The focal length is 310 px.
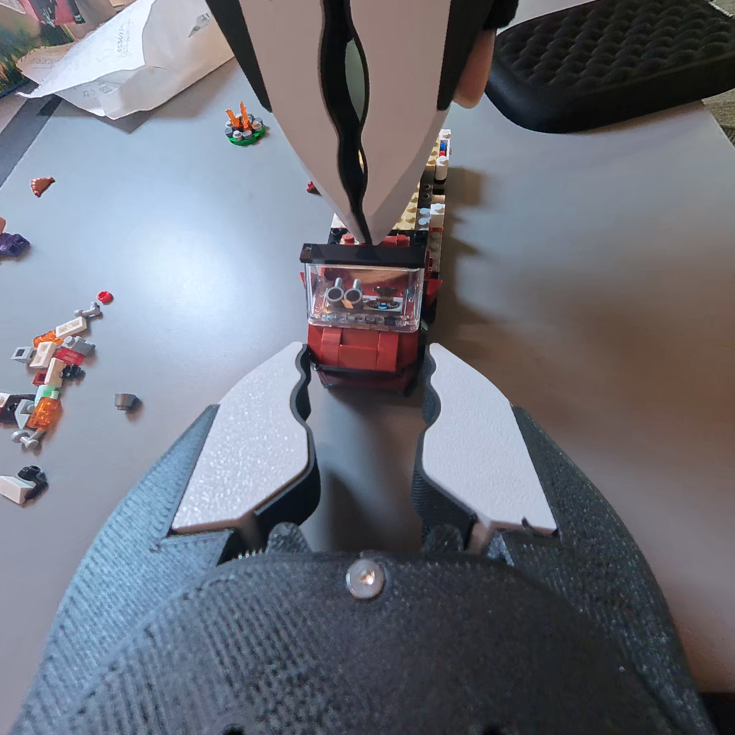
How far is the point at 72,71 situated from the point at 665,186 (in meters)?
0.496

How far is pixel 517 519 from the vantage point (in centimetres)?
6.3

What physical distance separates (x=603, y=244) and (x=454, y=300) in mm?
95

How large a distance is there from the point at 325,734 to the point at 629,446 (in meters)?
0.156

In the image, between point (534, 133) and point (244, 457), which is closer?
point (244, 457)

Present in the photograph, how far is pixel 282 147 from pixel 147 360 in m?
0.198

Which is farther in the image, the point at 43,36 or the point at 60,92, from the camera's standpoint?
the point at 43,36

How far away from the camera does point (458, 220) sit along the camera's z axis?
20.0 cm

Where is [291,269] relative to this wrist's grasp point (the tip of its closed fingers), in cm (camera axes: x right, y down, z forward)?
(-4.9, -5.4, 5.4)

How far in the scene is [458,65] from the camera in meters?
0.083

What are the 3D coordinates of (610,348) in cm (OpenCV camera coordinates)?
(12.2, -0.9, 15.5)

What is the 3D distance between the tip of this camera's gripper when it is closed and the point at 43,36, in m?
0.546

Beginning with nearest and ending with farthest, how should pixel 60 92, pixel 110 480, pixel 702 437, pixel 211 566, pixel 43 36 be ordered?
1. pixel 211 566
2. pixel 702 437
3. pixel 110 480
4. pixel 60 92
5. pixel 43 36

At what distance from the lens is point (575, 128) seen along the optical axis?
0.219 m

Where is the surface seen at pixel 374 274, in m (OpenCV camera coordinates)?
(0.003, -0.037, 0.121)

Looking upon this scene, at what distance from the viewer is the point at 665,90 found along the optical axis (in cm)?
21.0

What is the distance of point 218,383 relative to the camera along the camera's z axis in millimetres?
170

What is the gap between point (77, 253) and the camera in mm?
225

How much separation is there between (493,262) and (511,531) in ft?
0.532

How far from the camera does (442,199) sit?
0.190 m

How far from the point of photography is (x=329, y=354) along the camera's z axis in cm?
12.9

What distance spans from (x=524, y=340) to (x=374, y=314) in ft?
0.285

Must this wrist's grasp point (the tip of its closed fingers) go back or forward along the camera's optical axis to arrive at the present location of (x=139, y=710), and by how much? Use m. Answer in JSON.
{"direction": "back", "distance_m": 0.107}

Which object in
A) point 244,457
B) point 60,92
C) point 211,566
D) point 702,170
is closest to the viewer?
point 211,566

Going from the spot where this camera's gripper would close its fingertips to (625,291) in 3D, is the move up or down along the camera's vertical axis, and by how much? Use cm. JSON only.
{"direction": "up", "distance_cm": 3.2}

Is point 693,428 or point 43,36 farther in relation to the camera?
point 43,36

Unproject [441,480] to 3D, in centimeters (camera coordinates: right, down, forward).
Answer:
(1.7, 2.6, 7.0)
